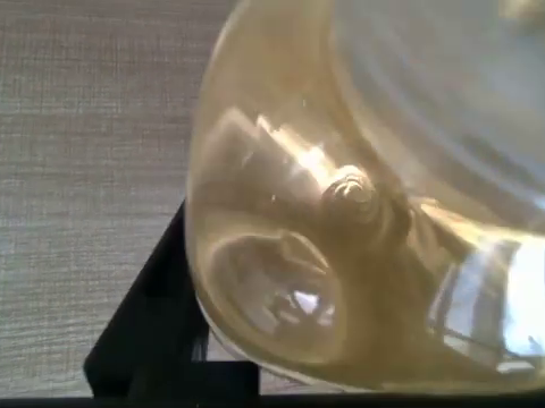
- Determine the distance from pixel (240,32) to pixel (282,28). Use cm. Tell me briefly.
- 2.5 cm
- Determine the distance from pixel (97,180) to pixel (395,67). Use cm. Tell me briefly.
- 17.8 cm
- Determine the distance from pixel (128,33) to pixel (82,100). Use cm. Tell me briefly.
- 4.9 cm
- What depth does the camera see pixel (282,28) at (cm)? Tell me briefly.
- 21.9 cm from the camera.
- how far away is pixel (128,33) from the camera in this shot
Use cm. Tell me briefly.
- Roughly 20.2 cm.
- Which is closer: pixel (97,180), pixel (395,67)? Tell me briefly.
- I'd say pixel (97,180).
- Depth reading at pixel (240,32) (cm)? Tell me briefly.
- It's about 21.7 cm away.
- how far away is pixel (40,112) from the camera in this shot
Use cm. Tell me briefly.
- The camera is 17.5 cm from pixel (40,112).
